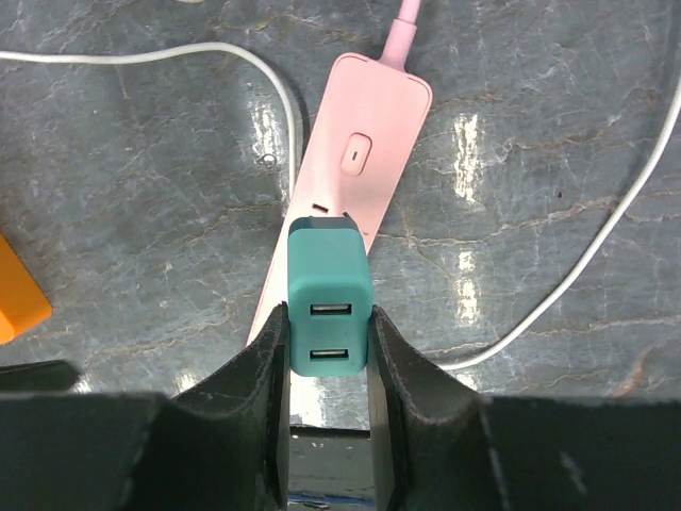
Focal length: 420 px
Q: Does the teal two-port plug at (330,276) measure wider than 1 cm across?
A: yes
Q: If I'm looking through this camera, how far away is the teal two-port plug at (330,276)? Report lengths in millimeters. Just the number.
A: 124
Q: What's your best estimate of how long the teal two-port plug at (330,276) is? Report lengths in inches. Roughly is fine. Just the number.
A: 2
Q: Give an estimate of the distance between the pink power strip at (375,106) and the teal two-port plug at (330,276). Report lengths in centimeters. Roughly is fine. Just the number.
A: 9
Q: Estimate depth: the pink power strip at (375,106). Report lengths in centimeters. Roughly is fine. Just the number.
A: 18
